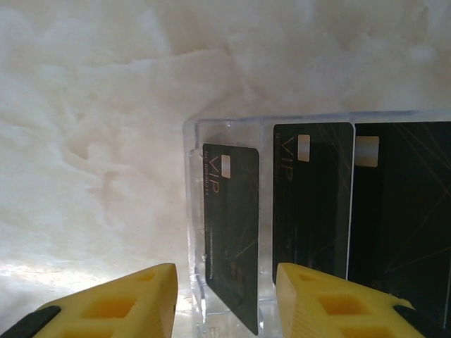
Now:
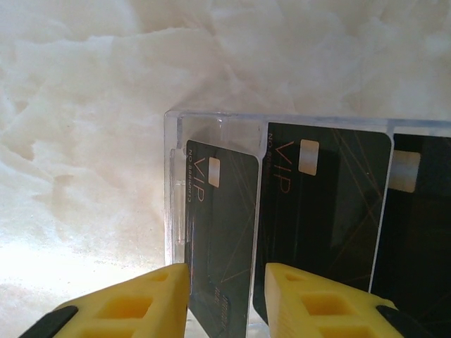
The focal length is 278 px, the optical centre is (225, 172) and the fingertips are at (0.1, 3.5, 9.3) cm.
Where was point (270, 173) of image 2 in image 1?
[279, 165]
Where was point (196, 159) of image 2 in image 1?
[211, 158]
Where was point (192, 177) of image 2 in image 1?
[208, 174]
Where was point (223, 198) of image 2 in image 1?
[235, 187]
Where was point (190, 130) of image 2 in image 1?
[205, 134]
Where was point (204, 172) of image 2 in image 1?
[218, 168]
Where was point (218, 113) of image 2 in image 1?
[227, 118]
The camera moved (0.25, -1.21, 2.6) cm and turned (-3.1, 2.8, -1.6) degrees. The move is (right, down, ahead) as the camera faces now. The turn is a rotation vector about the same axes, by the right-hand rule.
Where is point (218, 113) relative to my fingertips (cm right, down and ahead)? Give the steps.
In image 1: (227, 118)
Lens distortion: small
With the camera's turn undone = (227, 118) rotated by (3.1, -2.8, 1.6) degrees = (215, 102)
Disparity in y = 102 − 113 = -11 px
Pixels from centre = 102 − 172 = -70 px
Depth = (focal length × move down − pixels from centre × move ahead) / disparity = (278 × (-1.21) − (-70) × 2.6) / (-11) = (-336.38 − (-182)) / (-11) = -154.38 / (-11) = 14.0 cm
Right of the camera = (x − centre x) × depth / focal length = (218 − 225) × 14.0 / 278 = -0.4 cm
Down from the camera = (y − centre y) × depth / focal length = (113 − 172) × 14.0 / 278 = -3.0 cm
Offset = (right, down, depth) − fingertips = (-0.4, -3.0, 14.0) − (0.1, 3.5, 9.3) = (-0.5, -6.5, 4.7) cm
Is that point where the fingertips would close? no
